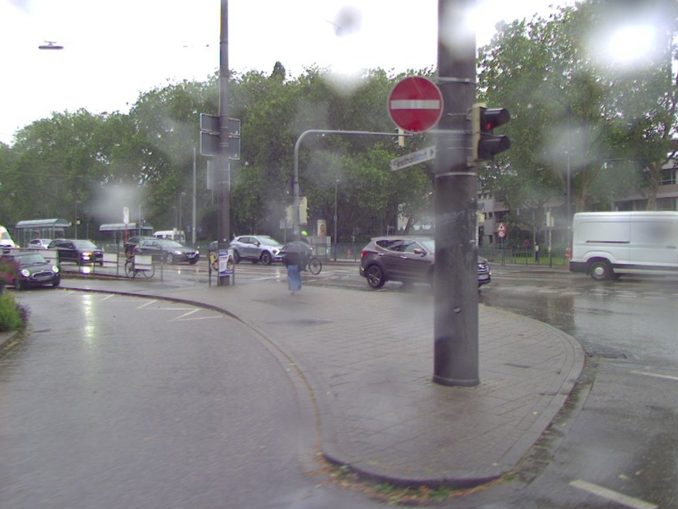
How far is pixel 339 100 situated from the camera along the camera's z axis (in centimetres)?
664

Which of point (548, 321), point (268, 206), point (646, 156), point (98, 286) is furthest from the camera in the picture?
point (268, 206)

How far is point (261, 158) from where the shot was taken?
6838 centimetres

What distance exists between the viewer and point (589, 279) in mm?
23948

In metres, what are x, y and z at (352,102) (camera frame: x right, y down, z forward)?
(0.13, -1.56, 6.69)

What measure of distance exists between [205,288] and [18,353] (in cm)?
868

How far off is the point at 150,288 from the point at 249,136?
1989 inches

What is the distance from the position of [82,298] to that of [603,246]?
1840 centimetres

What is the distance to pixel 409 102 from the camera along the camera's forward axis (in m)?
6.70

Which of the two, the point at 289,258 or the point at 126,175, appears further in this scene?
the point at 126,175

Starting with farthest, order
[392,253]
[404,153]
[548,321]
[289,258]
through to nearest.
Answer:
[392,253], [289,258], [548,321], [404,153]

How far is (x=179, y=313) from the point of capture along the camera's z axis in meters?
14.4

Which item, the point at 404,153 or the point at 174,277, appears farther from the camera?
the point at 174,277

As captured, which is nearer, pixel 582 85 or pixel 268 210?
pixel 582 85

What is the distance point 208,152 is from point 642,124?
1147 inches

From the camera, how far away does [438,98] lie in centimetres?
674

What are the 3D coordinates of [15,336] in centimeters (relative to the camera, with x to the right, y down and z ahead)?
(-638, 157, 1183)

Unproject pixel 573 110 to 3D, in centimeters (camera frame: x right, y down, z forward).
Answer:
(1758, -1050, 4931)

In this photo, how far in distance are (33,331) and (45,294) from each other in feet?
28.1

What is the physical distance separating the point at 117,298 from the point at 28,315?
4.38 meters

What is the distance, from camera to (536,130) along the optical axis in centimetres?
5145

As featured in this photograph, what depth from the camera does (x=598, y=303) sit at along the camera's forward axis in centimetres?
2403

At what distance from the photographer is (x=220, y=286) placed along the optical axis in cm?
2112
